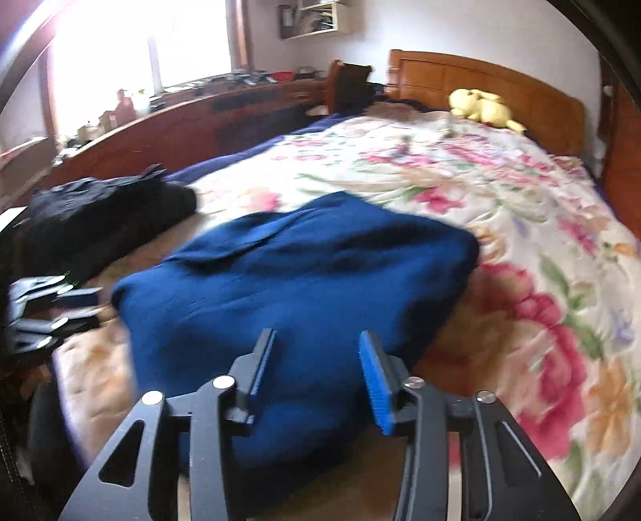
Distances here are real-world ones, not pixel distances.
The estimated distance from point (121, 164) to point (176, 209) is 29 inches.
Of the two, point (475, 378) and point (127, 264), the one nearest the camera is point (475, 378).
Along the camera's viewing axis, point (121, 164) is 29 inches out.
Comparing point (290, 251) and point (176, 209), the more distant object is point (176, 209).
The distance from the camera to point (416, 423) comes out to 2 inches.
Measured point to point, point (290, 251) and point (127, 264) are 14 inches apart.
